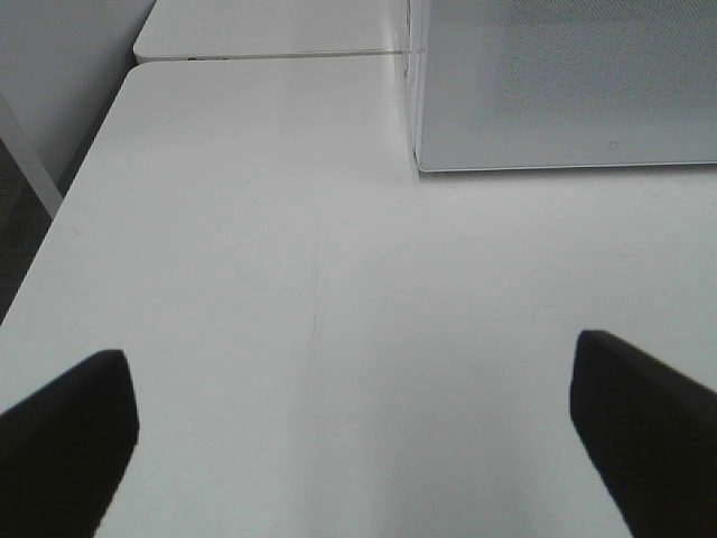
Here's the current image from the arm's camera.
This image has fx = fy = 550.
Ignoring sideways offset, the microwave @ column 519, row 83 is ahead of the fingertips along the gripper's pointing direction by 37 cm.
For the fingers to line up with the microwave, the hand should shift 14 cm to the right.
